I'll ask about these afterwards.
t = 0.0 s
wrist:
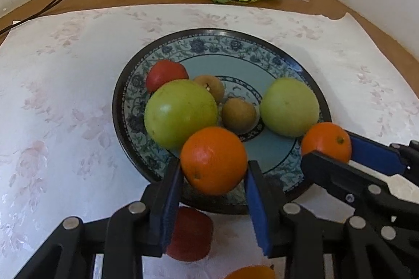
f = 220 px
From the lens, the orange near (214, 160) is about 10.3 cm away.
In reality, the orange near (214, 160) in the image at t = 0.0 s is 3.3 cm wide.
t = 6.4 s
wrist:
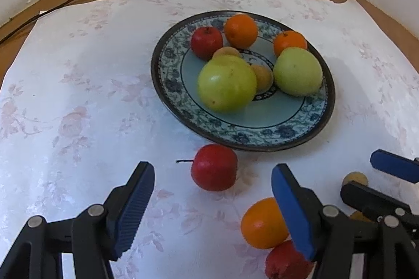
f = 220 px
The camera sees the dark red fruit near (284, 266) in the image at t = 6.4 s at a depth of 10.1 cm.
